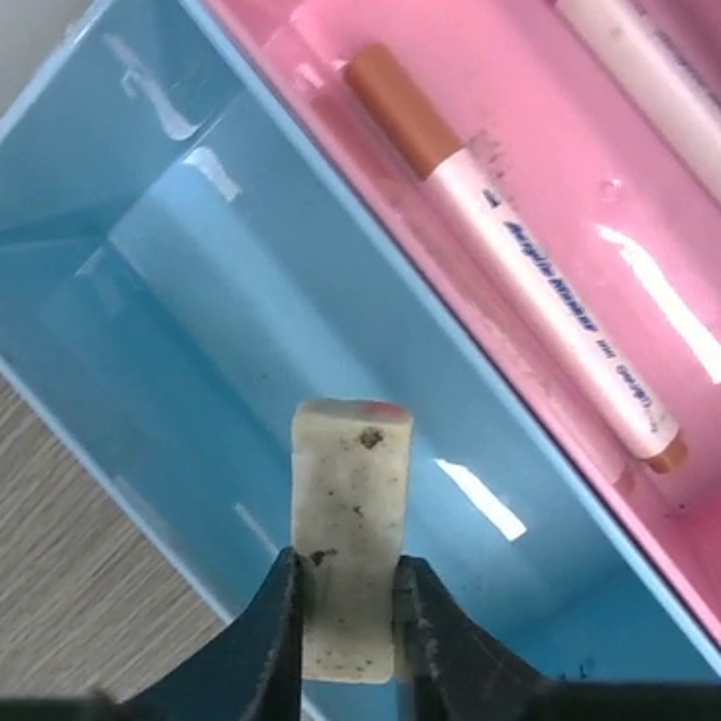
Input: what is distance of the brownish cap at (x=394, y=101) to the camera
A rough figure will do.
Output: Approximately 0.18 m.
Input: I'd like to know the distance between the brownish cap at (x=394, y=101) and the blue bin at (x=152, y=251). A rough figure will do.
Output: Approximately 0.07 m.
Input: Can you tell how far the blue bin at (x=152, y=251) is from the camera? A rough figure will do.
Output: Approximately 0.20 m.
